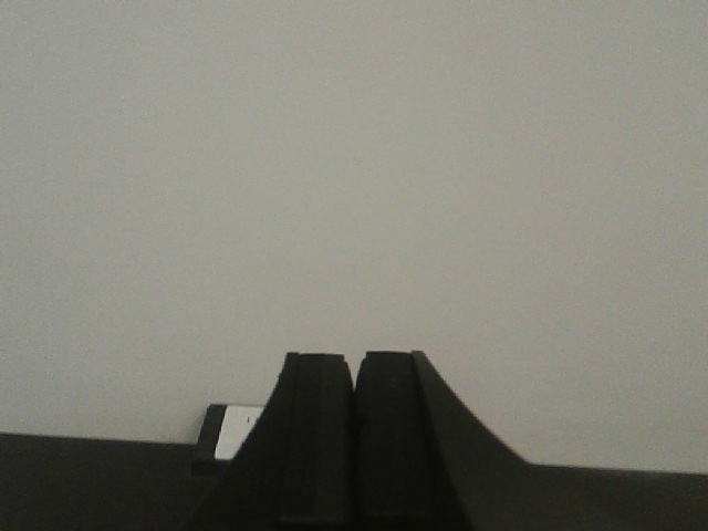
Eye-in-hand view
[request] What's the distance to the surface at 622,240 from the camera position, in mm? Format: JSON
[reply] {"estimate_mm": 803}
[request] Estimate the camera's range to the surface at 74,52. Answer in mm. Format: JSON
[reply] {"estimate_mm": 774}
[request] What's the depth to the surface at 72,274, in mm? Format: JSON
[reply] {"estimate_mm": 817}
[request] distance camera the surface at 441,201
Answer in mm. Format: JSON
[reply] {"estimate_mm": 796}
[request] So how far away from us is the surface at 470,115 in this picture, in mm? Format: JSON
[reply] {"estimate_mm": 779}
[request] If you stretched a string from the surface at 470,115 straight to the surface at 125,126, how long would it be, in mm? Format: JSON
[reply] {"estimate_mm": 493}
